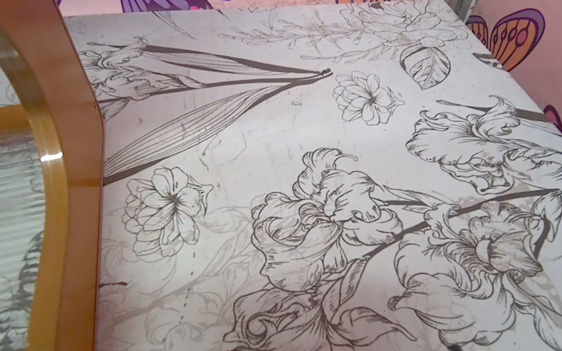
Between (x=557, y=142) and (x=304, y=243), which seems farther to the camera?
(x=557, y=142)

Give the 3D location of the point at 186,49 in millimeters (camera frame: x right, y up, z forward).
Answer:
(-89, 111, 335)

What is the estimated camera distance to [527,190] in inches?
9.38

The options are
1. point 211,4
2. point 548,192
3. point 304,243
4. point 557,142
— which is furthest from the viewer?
point 211,4

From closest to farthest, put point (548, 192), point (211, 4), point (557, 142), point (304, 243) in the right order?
point (304, 243), point (548, 192), point (557, 142), point (211, 4)

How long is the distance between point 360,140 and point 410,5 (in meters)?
0.221

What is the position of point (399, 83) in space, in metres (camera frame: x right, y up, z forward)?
(0.103, 0.074, 0.310)

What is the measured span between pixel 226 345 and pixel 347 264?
0.253 ft

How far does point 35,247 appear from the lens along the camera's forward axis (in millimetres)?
201

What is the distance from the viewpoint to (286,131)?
0.268 meters

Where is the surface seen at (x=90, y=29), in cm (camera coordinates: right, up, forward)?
(-19.0, 13.5, 35.2)

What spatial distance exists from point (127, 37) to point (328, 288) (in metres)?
0.297

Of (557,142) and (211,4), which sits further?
(211,4)

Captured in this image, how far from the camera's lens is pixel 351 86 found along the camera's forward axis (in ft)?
1.001

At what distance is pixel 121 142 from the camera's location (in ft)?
0.838

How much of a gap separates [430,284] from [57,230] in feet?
0.629

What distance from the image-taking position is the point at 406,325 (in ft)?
0.591

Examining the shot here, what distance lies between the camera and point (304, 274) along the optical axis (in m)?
0.196

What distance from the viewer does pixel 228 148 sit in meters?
0.254

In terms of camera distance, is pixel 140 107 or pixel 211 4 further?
pixel 211 4

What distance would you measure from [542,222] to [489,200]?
0.032 meters

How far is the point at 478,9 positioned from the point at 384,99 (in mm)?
236

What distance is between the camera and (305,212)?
222 mm
